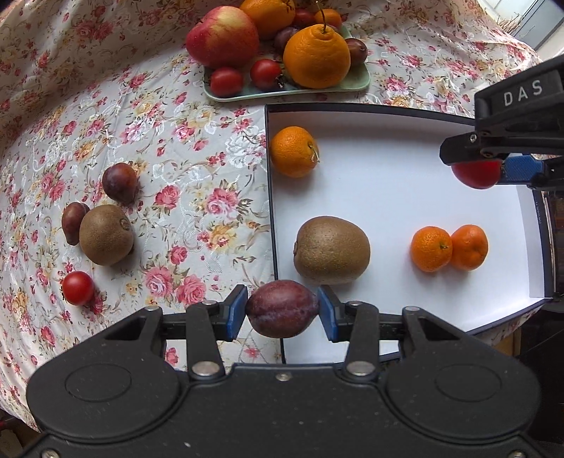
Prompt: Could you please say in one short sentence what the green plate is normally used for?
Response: It is normally used for holding or serving food.

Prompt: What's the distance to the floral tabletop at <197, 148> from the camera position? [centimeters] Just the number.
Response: 23.6

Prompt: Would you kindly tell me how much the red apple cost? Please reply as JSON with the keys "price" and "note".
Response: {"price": null, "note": "The price can't be told from the photo."}

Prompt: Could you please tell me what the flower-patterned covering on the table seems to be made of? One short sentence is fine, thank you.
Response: It seems to be made of fabric.

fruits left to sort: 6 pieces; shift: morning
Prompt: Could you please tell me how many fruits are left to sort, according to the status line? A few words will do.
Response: 6 pieces left

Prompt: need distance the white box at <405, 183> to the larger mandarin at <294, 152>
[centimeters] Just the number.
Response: 11.8

